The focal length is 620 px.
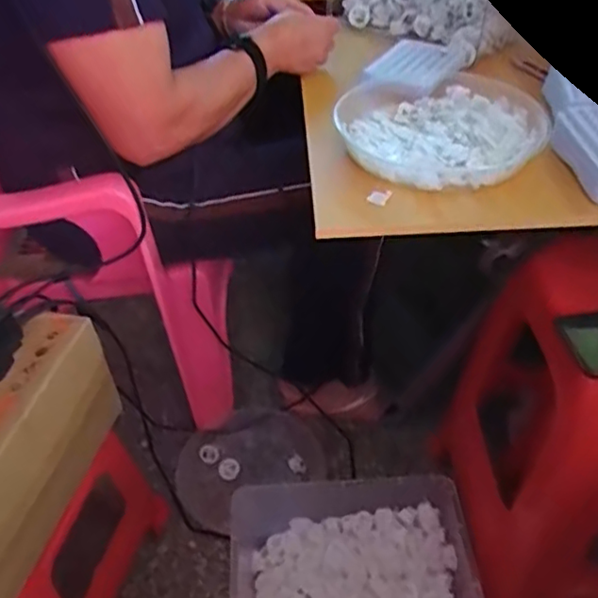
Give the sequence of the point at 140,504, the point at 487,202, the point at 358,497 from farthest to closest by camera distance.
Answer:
the point at 140,504, the point at 358,497, the point at 487,202

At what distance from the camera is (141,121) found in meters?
0.777

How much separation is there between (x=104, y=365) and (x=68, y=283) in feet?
1.018

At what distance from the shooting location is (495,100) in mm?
829

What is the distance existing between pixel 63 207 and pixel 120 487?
1.501ft

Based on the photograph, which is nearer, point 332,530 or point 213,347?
point 332,530

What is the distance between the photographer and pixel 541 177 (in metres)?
0.722

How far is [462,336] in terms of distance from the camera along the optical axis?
1032mm

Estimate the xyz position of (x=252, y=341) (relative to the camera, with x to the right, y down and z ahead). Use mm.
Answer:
(-113, 104, 1511)

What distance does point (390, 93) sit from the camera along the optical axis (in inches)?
35.82

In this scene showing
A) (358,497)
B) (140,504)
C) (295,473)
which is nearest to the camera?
(358,497)

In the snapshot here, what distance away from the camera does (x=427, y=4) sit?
110.9cm

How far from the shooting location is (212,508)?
1135mm

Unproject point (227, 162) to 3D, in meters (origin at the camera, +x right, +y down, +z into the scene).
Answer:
(-0.117, -0.224, 1.022)

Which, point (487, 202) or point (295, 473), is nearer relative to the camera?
point (487, 202)

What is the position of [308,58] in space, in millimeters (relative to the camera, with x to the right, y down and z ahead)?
(16, -381, 989)

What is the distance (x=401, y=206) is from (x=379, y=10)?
2.101 ft

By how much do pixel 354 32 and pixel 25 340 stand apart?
752mm

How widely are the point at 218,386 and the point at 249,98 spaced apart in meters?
0.568

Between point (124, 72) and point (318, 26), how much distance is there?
1.258ft

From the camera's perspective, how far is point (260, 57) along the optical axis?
0.924 metres

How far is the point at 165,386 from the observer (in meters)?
1.467

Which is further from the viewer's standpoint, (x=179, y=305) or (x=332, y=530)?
(x=179, y=305)
